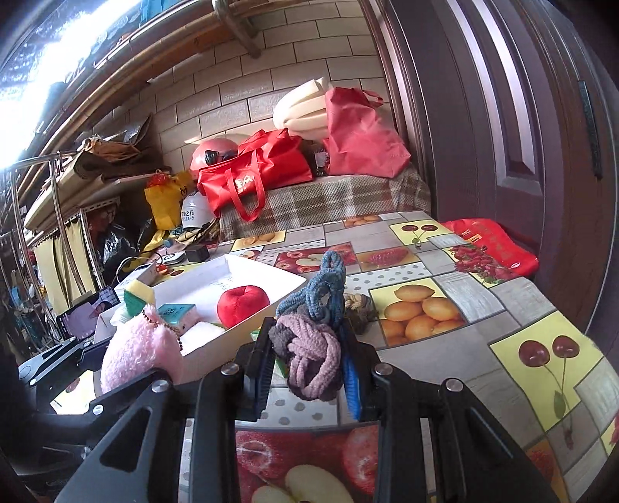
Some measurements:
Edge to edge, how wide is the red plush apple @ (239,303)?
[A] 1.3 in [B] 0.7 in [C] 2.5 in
[C] 2.5 in
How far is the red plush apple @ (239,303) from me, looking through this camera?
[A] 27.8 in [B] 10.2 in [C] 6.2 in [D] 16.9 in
[B] 10.2 in
